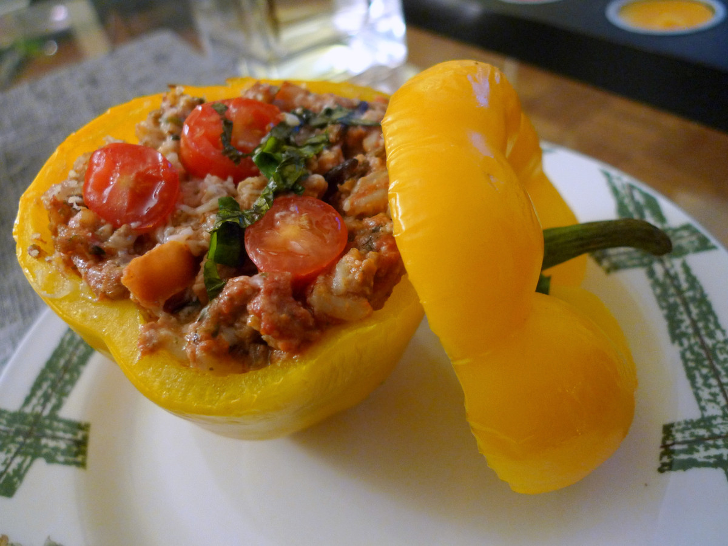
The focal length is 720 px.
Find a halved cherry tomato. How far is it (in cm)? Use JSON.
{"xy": [211, 139], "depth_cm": 15.8}
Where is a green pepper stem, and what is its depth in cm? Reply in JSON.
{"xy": [602, 239], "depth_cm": 16.1}
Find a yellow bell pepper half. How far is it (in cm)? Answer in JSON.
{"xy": [492, 279], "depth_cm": 12.7}
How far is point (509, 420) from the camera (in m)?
0.133
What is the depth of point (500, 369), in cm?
13.2
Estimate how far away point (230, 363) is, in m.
0.139
